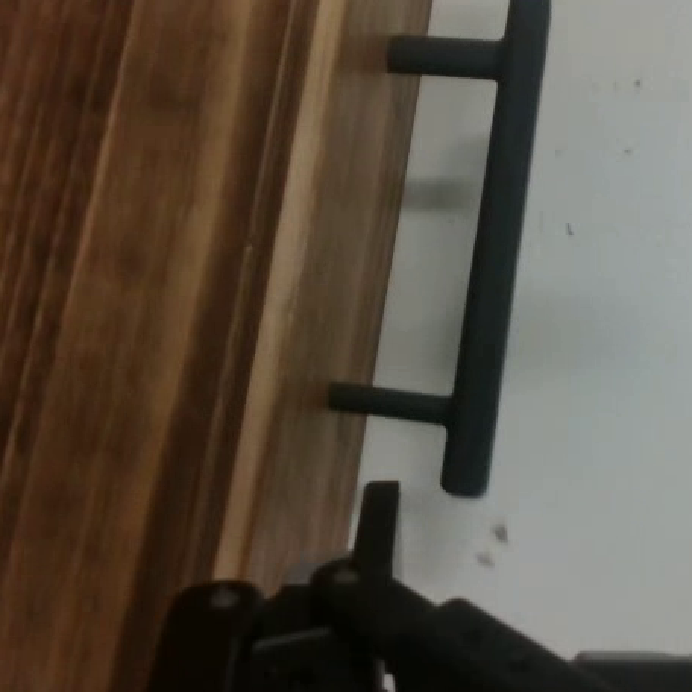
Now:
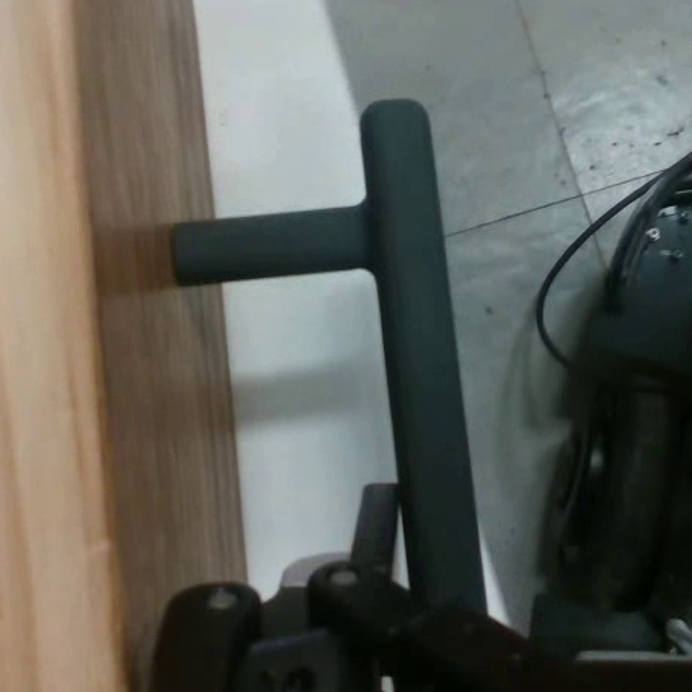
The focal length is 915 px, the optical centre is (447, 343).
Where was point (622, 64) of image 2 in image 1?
out of view
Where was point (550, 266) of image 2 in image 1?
out of view
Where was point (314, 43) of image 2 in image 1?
out of view
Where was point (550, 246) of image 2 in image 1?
out of view
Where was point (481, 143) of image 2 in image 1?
out of view
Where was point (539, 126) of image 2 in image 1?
out of view
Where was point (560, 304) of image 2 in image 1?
out of view
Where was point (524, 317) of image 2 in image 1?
out of view
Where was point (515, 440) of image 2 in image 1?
out of view
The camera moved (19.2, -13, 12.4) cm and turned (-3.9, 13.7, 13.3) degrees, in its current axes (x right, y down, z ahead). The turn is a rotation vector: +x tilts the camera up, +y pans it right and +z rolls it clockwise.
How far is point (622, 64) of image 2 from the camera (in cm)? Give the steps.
Match in image 1: out of view, so can't triangulate
Depth ≈ 88.2 cm
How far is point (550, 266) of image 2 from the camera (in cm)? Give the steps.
Match in image 1: out of view, so can't triangulate
Depth ≈ 85.5 cm
